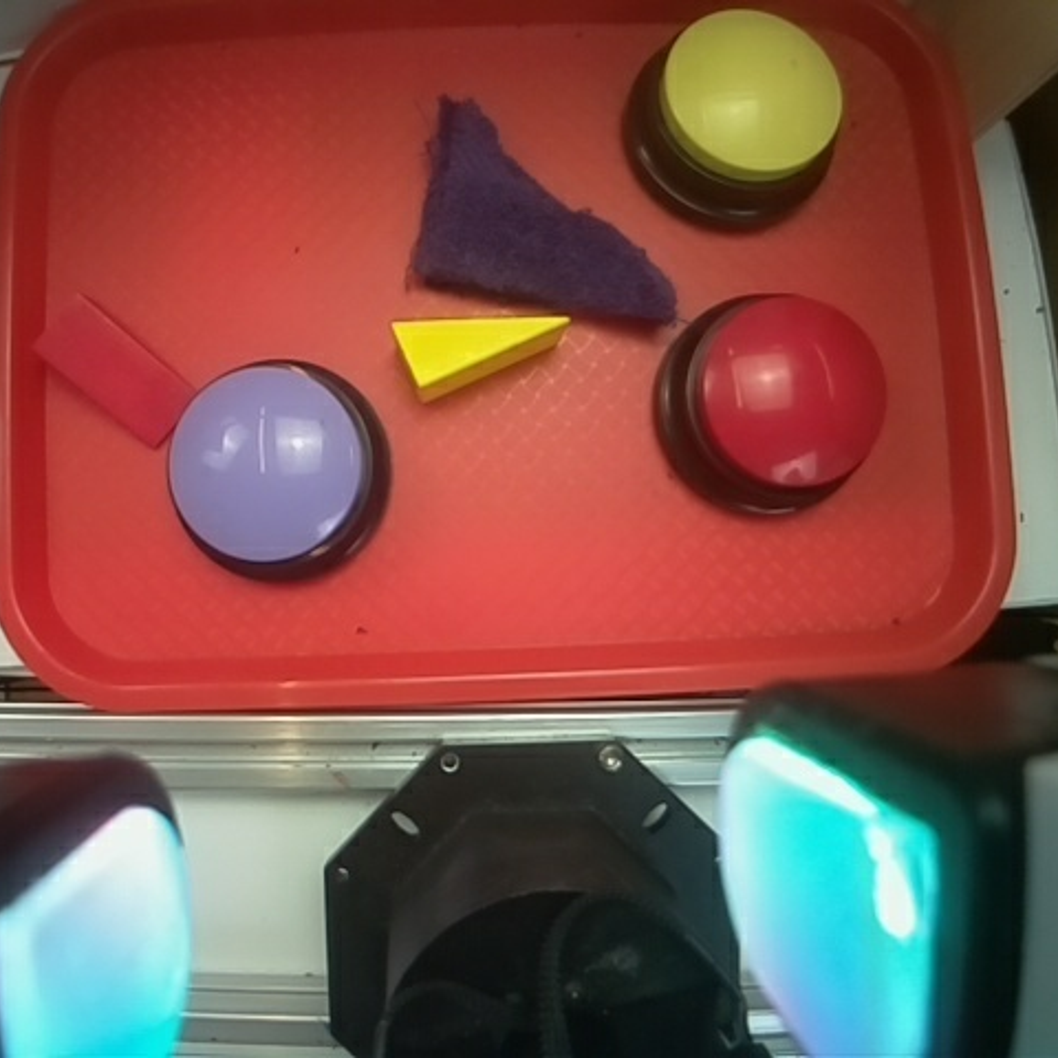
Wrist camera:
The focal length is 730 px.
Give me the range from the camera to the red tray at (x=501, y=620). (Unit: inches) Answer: ~11.4 in
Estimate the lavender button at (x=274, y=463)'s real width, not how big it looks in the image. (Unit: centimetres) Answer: ~7.3 cm
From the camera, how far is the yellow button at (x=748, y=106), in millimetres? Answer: ~265 mm
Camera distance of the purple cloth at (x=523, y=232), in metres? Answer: ~0.279 m
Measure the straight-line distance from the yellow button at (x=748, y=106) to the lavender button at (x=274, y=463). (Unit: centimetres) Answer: ~22.2 cm
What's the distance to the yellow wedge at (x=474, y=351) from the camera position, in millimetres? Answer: ~262 mm
